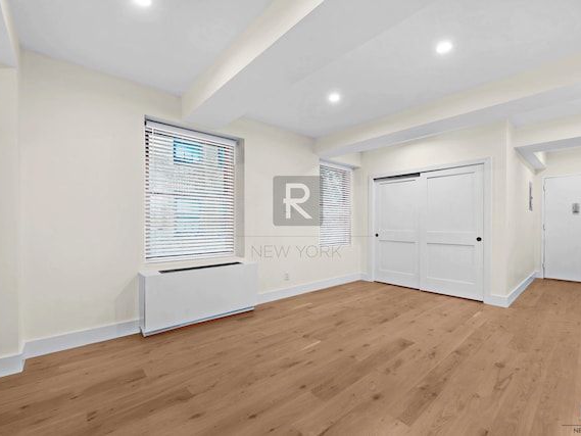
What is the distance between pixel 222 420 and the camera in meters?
1.67

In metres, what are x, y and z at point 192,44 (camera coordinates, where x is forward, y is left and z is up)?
(2.36, 0.84, 1.49)

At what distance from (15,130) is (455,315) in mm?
4872

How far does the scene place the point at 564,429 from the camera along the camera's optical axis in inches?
60.7

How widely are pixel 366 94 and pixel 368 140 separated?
952 millimetres

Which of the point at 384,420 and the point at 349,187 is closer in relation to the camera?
the point at 384,420

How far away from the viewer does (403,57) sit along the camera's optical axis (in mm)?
2412

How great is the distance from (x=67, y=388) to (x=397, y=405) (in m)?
2.33

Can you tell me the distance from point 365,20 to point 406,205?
3.83 m

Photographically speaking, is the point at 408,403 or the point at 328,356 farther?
the point at 328,356

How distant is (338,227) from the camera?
5.46 m

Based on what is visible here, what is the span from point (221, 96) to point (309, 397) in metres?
2.66

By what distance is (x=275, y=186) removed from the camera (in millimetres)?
4291

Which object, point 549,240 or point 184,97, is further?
point 549,240

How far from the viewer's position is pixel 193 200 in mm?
3554

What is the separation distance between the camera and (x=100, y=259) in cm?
281

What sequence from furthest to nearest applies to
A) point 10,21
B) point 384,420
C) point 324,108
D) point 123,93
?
point 324,108 > point 123,93 > point 10,21 > point 384,420

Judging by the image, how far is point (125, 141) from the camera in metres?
2.97

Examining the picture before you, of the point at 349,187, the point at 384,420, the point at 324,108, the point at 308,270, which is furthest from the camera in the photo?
the point at 349,187

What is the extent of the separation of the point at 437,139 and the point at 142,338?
4980mm

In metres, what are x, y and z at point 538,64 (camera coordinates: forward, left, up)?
(2.45, -2.27, 1.40)

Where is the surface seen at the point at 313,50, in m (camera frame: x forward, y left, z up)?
(1.94, -0.17, 1.19)

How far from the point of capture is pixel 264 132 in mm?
4186
